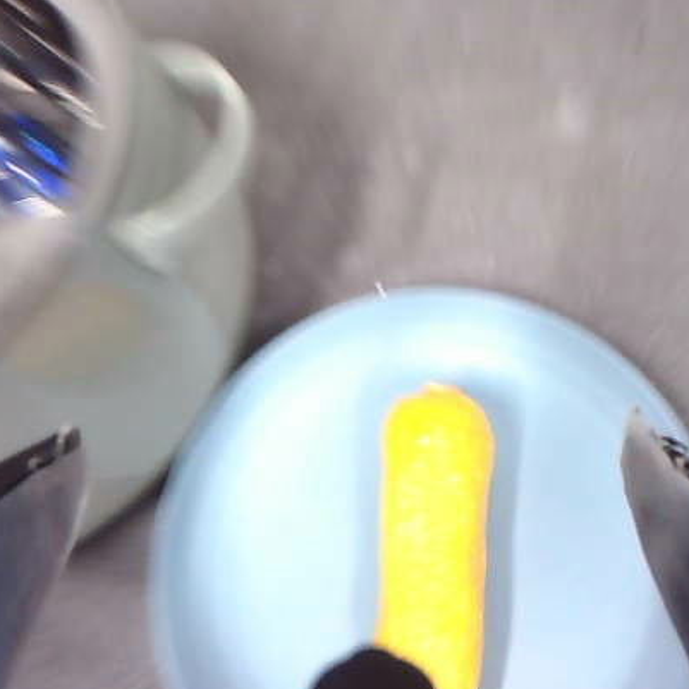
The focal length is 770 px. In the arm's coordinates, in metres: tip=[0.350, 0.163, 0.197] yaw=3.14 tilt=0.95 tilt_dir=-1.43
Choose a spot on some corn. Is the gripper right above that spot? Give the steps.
Corn: pixel (437, 528)
Where the gripper would land: (442, 608)
Offset right in the image ≈ 0.000 m
Offset up in the image ≈ 0.024 m
Image right, in the arm's axes = (cos(yaw), sin(yaw)) = (cos(3.14), sin(3.14)) = (-1.000, 0.002)
Image up, in the arm's axes = (-sin(yaw), cos(yaw)) = (-0.002, -1.000)
Move = offset right × image right + offset up × image up = 0.000 × (-1.000, 0.002) + 0.024 × (-0.002, -1.000) = (0.000, -0.024) m
New position = tip + move = (0.350, 0.163) + (0.000, -0.024) = (0.350, 0.139) m
Length of the move = √(0.000² + (-0.024)²) = 0.024 m
Lined up (within 0.02 m)? 0.024 ≥ 0.02, so no
